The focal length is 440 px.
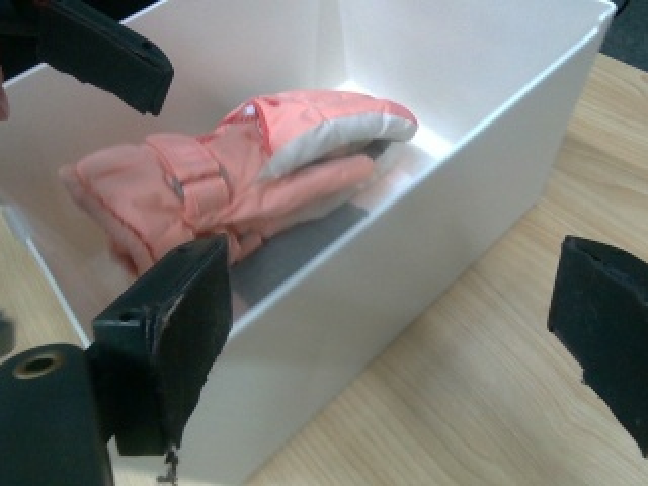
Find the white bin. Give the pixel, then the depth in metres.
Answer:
(487, 152), 0.192 metres

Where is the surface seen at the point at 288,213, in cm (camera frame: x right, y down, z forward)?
(-2.0, -1.7, 25.1)

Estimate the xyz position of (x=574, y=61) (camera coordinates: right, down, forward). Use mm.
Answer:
(115, -84, 196)

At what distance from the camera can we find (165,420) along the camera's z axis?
0.067m

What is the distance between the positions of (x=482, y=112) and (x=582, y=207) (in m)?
0.101

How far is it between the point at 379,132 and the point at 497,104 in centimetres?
9.5

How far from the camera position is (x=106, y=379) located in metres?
0.065

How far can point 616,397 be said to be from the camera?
7.5 centimetres

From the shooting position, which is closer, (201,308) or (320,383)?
(201,308)

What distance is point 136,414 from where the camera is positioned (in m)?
0.067

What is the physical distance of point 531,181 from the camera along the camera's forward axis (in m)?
0.269

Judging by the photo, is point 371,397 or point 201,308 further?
point 371,397

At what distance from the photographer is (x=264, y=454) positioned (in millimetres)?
243

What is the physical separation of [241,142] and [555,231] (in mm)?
222

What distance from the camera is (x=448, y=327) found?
279 mm

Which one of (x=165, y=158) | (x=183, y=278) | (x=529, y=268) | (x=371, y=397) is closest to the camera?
(x=183, y=278)

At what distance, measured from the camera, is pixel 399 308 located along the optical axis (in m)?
0.245

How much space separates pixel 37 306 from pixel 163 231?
198 millimetres
